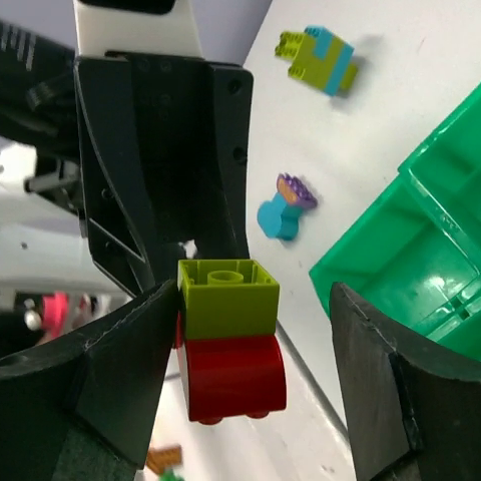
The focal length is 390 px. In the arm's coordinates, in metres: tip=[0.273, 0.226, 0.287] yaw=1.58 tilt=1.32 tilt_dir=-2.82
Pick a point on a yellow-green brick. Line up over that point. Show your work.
Yellow-green brick: pixel (227, 298)
Spot straight below the gripper: (253, 287)
Offset right in the picture ≈ 0.009 m, after correcting for the viewing angle (in raw pixels, the point is left of the landing spot)
Offset up in the picture ≈ -0.007 m
Picture right, in the arm's axes = (cos(yaw), sin(yaw)) = (cos(1.58), sin(1.58)) = (-0.009, 1.000)
Picture up, in the arm's axes = (-sin(yaw), cos(yaw)) = (-1.000, -0.009)
Move = offset right × picture right + offset up × picture up = 0.009 × (-0.009, 1.000) + (-0.007) × (-1.000, -0.009) = (0.007, 0.009) m
New position = tip + move = (0.273, 0.226) + (0.007, 0.009) = (0.280, 0.235) m
Distance to move = √(0.007² + 0.009²) = 0.011 m
Lined up already (within 0.02 m)? 0.011 < 0.02, so yes
